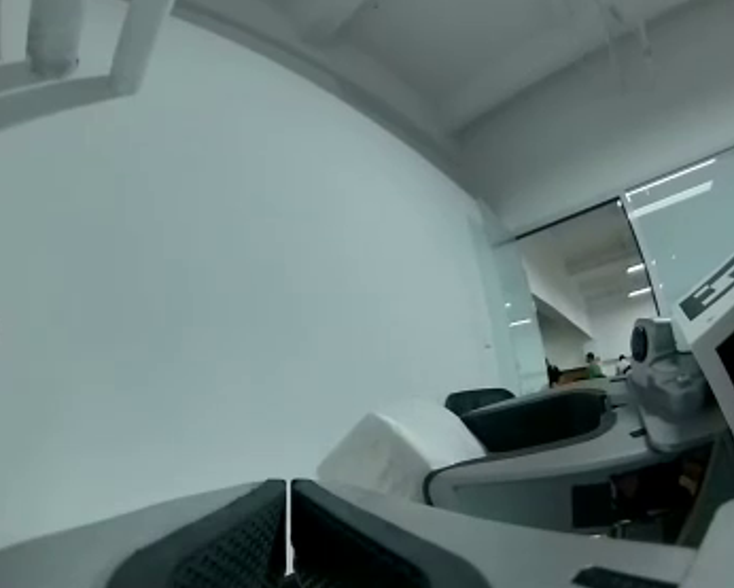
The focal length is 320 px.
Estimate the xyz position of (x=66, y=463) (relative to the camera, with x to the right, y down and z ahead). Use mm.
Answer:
(-506, 295, 351)

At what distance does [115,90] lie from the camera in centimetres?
63.5

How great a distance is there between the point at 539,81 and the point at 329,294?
3.173 meters

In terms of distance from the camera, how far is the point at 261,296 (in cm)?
77.9

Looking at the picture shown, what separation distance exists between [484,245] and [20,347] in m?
2.361

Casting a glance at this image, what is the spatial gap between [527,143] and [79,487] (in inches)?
137.67

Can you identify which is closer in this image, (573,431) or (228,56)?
(573,431)

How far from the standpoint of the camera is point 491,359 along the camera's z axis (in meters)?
1.767

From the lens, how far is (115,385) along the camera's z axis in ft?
1.521

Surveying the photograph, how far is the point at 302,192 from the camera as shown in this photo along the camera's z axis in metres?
1.021

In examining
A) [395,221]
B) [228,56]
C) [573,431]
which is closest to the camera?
[573,431]

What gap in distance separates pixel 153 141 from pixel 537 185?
2842mm

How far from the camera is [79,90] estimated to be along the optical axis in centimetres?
55.6

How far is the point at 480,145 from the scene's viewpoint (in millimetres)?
2968

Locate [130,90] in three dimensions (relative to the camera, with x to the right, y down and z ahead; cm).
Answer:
(-61.7, -59.9, 66.4)

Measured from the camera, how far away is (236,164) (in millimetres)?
857

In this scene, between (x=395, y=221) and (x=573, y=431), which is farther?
(x=395, y=221)

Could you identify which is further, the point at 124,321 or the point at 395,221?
the point at 395,221

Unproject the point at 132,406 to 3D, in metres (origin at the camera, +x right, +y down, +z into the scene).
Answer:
(-0.436, 0.212, 0.475)

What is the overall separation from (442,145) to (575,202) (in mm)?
1184

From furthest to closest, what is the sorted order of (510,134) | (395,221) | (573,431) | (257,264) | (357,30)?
(510,134), (357,30), (395,221), (257,264), (573,431)

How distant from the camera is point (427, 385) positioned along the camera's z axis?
121.9 cm

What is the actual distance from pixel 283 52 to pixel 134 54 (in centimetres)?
124.1
